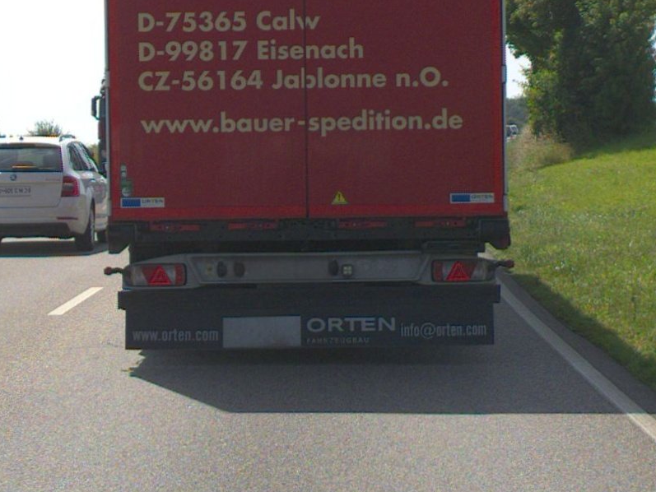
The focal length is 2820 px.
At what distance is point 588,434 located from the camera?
14.2 m

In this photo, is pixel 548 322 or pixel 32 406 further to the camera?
pixel 548 322

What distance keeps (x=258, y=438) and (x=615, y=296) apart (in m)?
10.8

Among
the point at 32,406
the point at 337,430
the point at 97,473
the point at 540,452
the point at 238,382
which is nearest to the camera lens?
the point at 97,473

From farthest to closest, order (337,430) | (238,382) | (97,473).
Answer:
1. (238,382)
2. (337,430)
3. (97,473)

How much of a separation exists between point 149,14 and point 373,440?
4.51 metres

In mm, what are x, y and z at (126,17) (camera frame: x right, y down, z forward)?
(-1222, -1374, 17028)

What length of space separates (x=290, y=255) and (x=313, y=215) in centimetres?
215

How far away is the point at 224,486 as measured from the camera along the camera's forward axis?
39.2ft

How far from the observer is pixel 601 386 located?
16.7 m

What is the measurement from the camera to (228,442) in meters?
13.7

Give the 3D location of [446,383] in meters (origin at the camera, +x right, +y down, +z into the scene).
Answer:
(0.71, 0.82, 16.98)

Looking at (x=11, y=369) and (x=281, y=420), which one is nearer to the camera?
(x=281, y=420)

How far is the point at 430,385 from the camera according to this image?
1668 cm

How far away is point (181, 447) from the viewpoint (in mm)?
13632

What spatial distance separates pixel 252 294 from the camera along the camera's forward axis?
1996 cm

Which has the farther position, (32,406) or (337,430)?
(32,406)

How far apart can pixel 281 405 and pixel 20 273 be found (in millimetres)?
14337

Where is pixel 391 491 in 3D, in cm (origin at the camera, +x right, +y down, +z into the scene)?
(27, 103, 1191)

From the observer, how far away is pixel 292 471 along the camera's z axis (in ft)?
41.2

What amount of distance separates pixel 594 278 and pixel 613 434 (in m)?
12.2

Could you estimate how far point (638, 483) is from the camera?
12212mm

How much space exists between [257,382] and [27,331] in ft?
14.1
